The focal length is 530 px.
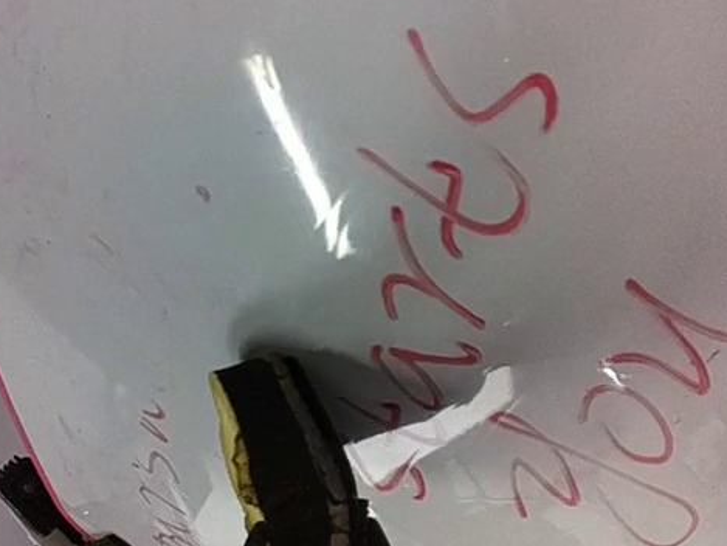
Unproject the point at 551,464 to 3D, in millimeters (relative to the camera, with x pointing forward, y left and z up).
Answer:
(111, -43, -43)

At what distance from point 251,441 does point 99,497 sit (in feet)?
0.572

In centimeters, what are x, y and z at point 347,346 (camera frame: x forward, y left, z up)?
(11.6, 0.3, -1.6)

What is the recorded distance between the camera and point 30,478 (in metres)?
0.287

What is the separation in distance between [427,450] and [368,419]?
16 mm

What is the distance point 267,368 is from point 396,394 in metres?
0.029

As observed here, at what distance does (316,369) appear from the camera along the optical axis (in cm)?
12.1

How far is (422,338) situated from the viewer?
0.107 metres

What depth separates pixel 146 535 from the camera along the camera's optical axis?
0.219 meters

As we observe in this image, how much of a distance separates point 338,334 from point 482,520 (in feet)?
0.212

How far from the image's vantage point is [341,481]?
0.094 meters

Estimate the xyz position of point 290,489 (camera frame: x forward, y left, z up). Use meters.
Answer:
(0.088, 0.012, -0.038)

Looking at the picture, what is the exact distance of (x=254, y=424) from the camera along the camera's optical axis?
100 millimetres

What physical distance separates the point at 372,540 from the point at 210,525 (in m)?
0.120

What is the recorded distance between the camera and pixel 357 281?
107 millimetres

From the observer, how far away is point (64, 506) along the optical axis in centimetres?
25.3

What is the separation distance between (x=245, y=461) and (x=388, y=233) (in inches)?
2.00

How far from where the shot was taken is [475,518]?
0.128 meters
